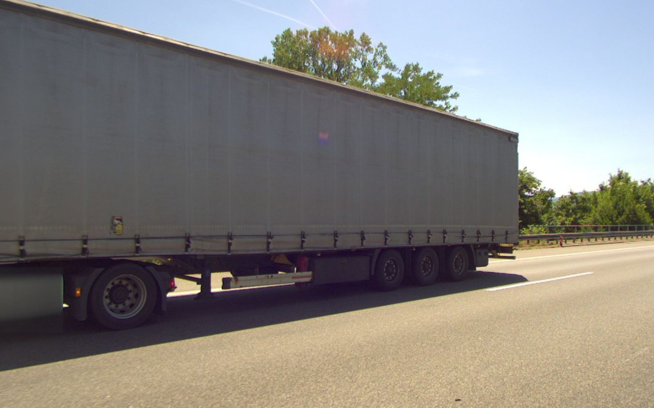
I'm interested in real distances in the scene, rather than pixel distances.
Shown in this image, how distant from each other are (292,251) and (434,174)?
4.14 metres

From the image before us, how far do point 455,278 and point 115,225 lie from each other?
27.6 feet

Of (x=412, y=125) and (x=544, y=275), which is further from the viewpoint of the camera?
(x=544, y=275)

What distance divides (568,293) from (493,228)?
3475 mm

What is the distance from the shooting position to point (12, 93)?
553 centimetres

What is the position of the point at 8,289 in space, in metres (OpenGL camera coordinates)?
(-3.83, -0.99, -5.52)

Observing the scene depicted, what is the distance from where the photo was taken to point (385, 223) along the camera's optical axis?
9948 mm

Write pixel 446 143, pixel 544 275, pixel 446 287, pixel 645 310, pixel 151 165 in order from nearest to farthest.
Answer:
pixel 151 165, pixel 645 310, pixel 446 287, pixel 446 143, pixel 544 275

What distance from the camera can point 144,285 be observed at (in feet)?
22.2

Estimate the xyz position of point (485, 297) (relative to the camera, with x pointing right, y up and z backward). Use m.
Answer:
(2.99, -1.71, -8.96)

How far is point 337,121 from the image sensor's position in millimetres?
9163

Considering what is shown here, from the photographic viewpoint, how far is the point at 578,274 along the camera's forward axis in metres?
12.7

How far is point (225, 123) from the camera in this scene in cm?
750

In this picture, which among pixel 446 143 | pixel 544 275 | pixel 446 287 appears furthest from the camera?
pixel 544 275

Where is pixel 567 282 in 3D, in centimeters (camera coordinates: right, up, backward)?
(561, -177, -1120)

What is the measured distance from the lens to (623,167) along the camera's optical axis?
60.1 m

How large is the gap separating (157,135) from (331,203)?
3.52 m

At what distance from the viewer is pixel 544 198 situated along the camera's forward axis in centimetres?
3705

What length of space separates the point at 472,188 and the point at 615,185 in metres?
54.1

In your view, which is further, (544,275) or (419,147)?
(544,275)

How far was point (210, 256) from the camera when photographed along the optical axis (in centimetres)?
787

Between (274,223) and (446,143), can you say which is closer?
(274,223)

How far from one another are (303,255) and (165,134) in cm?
360
